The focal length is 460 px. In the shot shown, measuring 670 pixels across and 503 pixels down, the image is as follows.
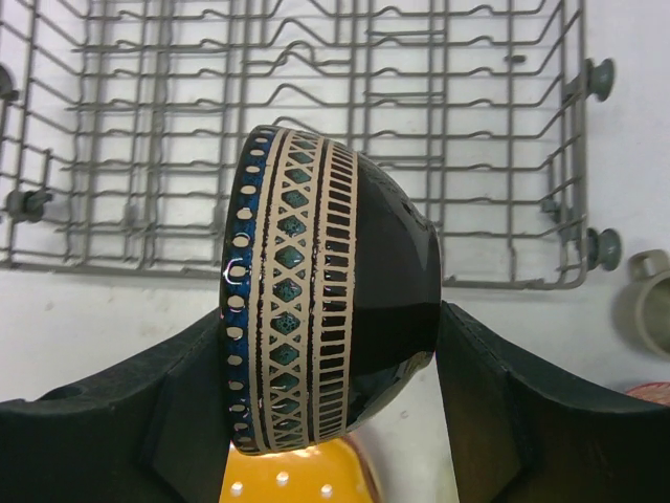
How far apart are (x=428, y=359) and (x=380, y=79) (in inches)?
13.07

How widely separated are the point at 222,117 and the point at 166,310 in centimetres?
18.3

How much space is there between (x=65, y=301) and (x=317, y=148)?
387 mm

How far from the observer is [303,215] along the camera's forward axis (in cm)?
11.5

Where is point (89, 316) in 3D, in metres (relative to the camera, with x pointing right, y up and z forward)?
(-0.224, -0.060, 0.420)

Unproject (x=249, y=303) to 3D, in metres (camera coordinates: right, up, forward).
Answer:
(-0.020, -0.012, 0.107)

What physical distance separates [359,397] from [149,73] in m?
0.42

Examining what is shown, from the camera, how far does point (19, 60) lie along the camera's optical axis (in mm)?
455

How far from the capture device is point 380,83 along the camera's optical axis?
412 millimetres

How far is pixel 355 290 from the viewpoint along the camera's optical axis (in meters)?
0.11

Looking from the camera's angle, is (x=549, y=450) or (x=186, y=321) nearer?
(x=549, y=450)

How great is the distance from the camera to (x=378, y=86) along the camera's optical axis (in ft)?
1.35

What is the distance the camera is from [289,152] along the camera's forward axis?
126 mm

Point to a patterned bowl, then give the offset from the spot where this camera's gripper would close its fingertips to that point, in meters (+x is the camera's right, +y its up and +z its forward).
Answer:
[327, 241], offset (-0.003, 0.020, -0.036)

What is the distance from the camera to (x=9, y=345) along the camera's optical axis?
0.42 metres

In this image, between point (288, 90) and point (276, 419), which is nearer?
point (276, 419)

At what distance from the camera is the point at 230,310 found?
108mm

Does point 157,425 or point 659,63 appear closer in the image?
point 157,425
